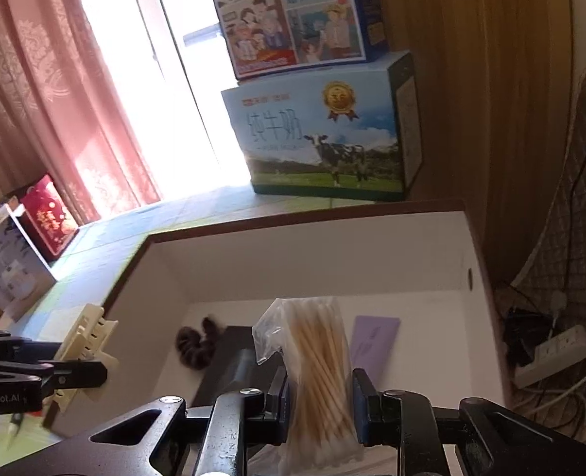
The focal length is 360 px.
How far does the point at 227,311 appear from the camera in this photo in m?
0.427

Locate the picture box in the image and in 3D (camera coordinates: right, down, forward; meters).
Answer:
(295, 17), at (-0.003, -0.305, 0.434)

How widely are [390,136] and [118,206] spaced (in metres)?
1.584

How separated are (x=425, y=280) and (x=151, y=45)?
1.602 m

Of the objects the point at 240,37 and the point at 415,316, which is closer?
the point at 415,316

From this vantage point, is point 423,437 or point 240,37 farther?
point 240,37

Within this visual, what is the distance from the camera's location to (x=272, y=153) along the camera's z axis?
0.565 m

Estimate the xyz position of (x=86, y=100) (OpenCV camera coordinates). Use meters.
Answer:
(-0.917, -0.640, 1.357)

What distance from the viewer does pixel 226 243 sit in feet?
1.235

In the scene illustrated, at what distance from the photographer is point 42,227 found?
65.6 cm

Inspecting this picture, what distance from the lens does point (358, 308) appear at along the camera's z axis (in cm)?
37.7

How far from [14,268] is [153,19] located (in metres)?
1.298

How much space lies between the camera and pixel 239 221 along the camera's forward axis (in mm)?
363

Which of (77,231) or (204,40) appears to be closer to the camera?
(77,231)

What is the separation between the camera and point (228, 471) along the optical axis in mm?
56

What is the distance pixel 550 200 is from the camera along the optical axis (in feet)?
2.252

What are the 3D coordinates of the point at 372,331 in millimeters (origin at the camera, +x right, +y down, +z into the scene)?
(77, 89, 338)

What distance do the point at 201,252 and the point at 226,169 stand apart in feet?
4.893
